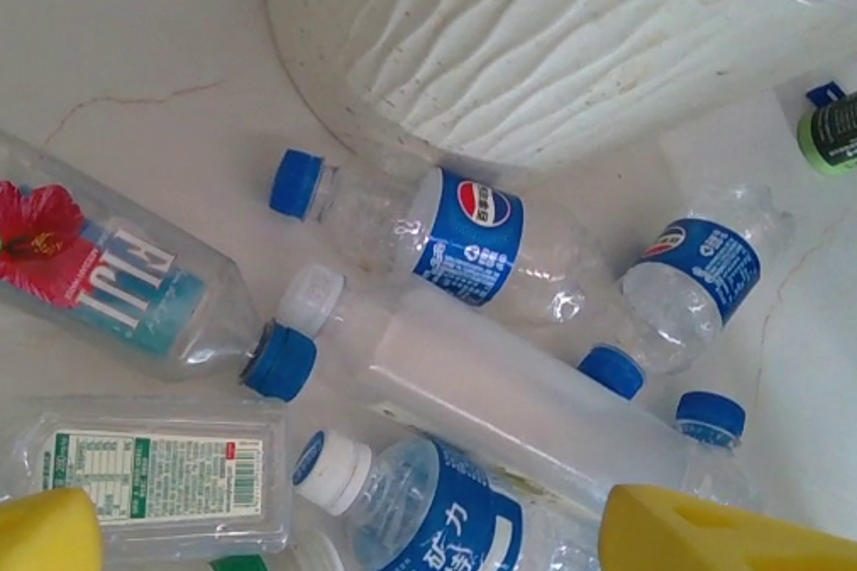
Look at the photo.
1. Which side, left or right, should the arm veer to deliberately nudge the white printed label near x=143, y=478?
[A] right
[B] left
[B] left
2. If a tag for the gripper must sit beside it facing away from the red flower label near x=22, y=236, should it go on the gripper's left or right side?
[A] left
[B] right
[B] right
3. Of two statements, 'the red flower label near x=22, y=236 is left of the centre' and 'the red flower label near x=22, y=236 is right of the centre', which is true, the second or the first?
[A] the second
[B] the first
[B] the first
